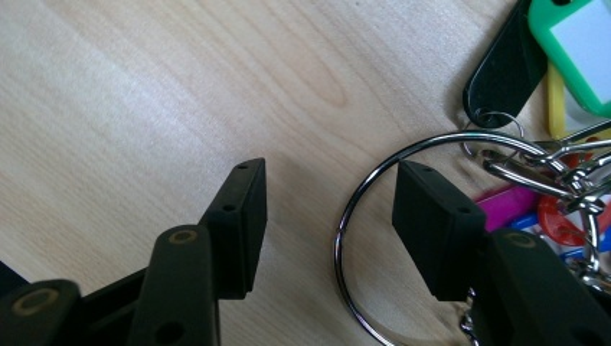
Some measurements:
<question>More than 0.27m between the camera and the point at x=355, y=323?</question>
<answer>no</answer>
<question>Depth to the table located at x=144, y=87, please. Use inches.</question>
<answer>approximately 4in</answer>
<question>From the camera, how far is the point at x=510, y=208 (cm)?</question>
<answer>approximately 11cm</answer>
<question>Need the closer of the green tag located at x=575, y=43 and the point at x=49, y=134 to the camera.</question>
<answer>the green tag located at x=575, y=43</answer>
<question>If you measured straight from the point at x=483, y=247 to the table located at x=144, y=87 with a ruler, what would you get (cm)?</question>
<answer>approximately 12cm</answer>
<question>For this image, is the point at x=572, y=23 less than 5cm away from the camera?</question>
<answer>no</answer>
